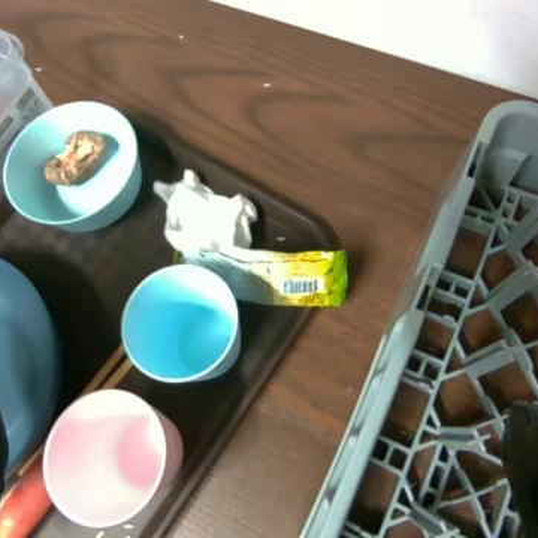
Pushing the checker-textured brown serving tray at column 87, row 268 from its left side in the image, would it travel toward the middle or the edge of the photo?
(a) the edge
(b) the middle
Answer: (b)
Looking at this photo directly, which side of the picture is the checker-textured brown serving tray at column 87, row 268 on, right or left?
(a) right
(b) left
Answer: (b)
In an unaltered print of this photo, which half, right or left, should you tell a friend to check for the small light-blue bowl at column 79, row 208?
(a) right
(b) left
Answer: (b)
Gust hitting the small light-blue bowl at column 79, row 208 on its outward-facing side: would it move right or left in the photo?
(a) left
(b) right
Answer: (b)
